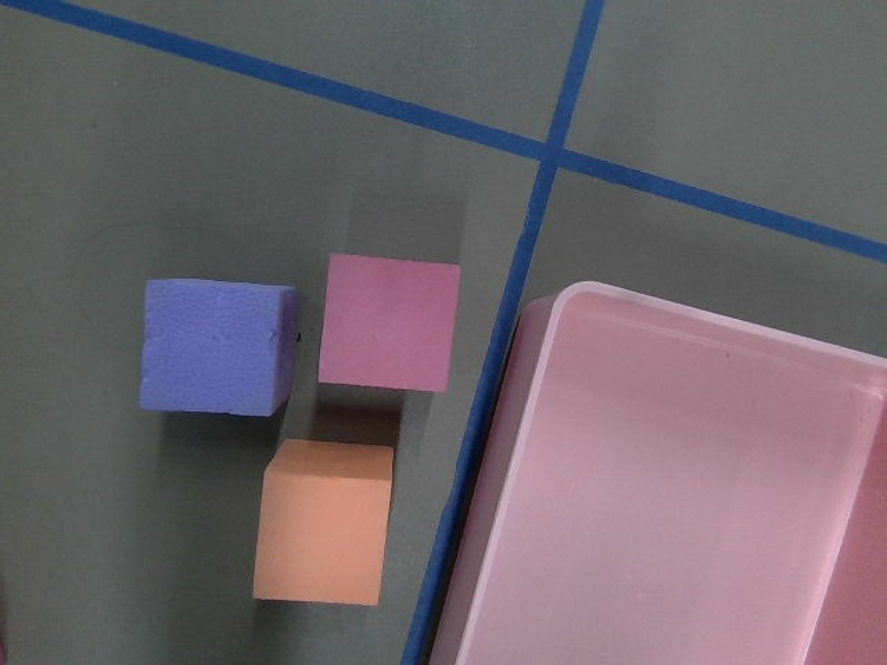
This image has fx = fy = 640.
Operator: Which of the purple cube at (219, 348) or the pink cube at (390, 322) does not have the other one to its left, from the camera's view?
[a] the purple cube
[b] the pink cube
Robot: [a] the purple cube
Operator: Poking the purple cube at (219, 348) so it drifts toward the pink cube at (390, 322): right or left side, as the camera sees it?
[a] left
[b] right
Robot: [a] left
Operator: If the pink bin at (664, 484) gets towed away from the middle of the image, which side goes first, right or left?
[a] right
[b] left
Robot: [a] right
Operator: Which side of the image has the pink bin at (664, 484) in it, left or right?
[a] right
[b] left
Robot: [a] right
